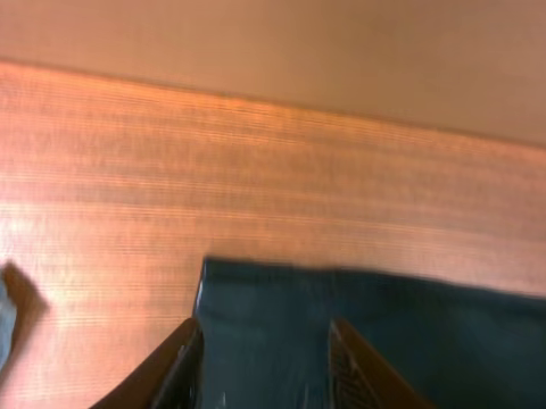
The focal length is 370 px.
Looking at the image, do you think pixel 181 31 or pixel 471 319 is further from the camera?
pixel 471 319

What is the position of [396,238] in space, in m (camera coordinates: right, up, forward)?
(0.104, -0.028, 0.312)

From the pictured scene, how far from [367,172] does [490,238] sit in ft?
0.426

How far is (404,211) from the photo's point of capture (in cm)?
32.0

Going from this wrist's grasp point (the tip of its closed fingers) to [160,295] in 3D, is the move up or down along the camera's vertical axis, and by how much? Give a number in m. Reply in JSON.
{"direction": "down", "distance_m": 0.030}

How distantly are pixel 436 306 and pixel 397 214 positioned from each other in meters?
0.082

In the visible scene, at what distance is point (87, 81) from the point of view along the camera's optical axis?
11.18 inches

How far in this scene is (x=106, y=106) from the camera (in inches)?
11.13

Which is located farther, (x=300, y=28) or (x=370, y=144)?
(x=370, y=144)

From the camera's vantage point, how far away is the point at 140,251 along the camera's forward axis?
0.263m

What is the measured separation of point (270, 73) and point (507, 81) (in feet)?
0.566

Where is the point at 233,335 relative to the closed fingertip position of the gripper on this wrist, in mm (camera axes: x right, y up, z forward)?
(-26, -60, 167)

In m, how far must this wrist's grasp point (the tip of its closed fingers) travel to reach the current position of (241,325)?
0.180

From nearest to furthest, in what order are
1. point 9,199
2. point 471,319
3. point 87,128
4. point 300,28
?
point 300,28 → point 9,199 → point 87,128 → point 471,319

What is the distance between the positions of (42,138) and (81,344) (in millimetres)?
150

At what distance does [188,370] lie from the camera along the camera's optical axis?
3.09 inches

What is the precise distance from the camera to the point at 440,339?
11.77 inches

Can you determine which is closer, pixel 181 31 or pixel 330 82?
pixel 181 31

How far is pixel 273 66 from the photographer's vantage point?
262 millimetres

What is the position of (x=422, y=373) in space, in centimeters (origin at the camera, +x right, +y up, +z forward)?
(11.7, -13.3, 28.9)

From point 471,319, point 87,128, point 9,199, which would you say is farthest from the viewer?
point 471,319

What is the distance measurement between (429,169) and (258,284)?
0.188 m

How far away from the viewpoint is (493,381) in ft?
0.986

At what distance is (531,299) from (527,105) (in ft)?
0.558

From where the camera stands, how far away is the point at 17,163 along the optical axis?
258 millimetres

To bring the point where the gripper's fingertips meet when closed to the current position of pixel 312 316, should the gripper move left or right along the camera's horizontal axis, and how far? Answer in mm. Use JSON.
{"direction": "right", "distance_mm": 32}

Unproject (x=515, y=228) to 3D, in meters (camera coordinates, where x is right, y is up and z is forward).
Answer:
(0.226, -0.023, 0.343)
